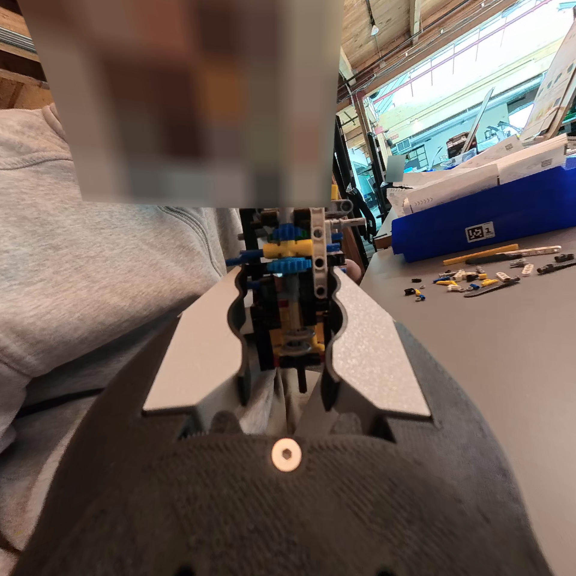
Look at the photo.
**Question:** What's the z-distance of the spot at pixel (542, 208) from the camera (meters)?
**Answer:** 0.397

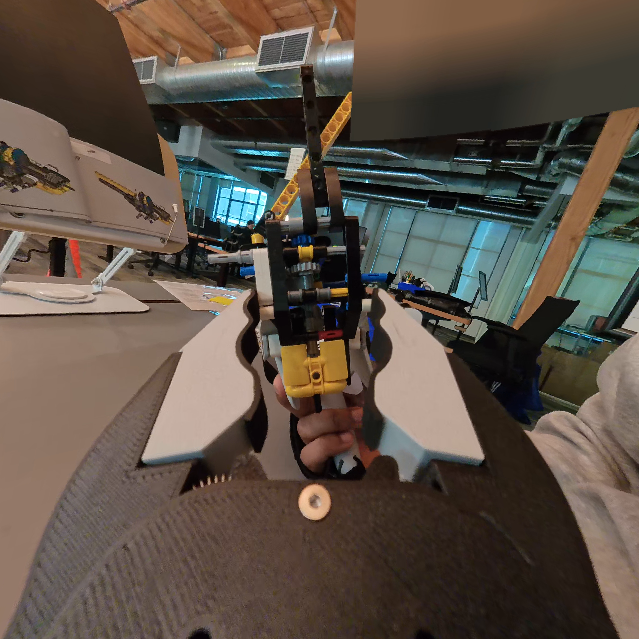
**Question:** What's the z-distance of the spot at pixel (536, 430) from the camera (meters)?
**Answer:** 0.304

